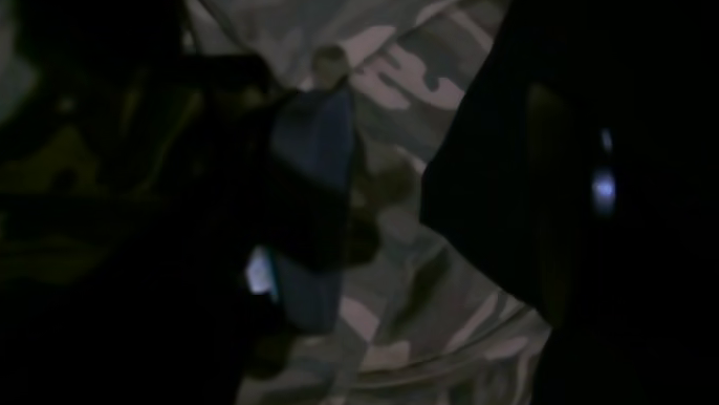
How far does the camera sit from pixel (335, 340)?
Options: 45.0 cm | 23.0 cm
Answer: 23.0 cm
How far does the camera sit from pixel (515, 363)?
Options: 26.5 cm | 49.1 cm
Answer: 26.5 cm
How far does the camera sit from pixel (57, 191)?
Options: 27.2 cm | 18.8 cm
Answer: 18.8 cm
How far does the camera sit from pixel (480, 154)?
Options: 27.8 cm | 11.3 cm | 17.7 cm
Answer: 27.8 cm
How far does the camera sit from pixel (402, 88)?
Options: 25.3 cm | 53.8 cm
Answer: 25.3 cm
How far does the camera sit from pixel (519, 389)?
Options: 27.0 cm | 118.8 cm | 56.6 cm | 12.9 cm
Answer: 27.0 cm
